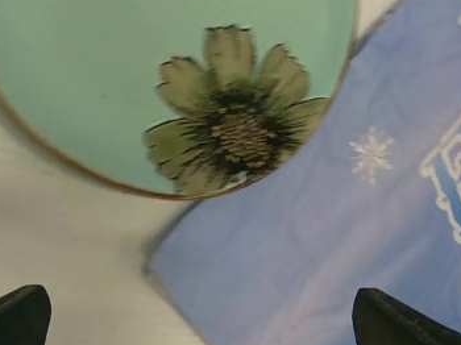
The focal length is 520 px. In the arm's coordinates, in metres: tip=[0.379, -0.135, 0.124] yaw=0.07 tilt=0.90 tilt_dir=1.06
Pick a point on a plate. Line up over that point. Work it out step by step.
Plate: at (167, 49)
Where the gripper would land: (79, 244)
Error right in the image ≈ 0.043 m
Error up in the image ≈ 0.088 m
Image right, in the arm's axes = (cos(yaw), sin(yaw)) = (cos(0.07), sin(0.07)) = (0.998, 0.070)
Image up, in the arm's axes = (-sin(yaw), cos(yaw)) = (-0.070, 0.998)
Move = error right * image right + error up * image up = 0.043 * (0.998, 0.070) + 0.088 * (-0.070, 0.998) = (0.037, 0.091) m
New position = tip + move = (0.379, -0.135) + (0.037, 0.091) = (0.416, -0.044) m
Distance to move = sqrt(0.037^2 + 0.091^2) = 0.098 m
Lined up to begin with (within 0.02 m)? 0.098 >= 0.02, so no
